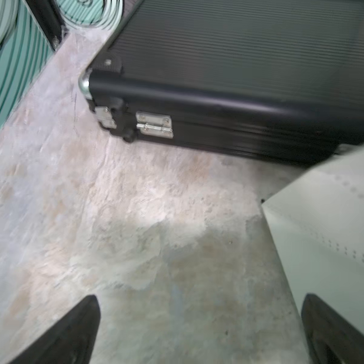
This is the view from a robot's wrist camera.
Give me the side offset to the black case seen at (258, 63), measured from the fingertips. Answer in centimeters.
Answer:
5.1cm to the right.
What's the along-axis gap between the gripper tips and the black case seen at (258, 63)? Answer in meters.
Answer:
About 0.140m.
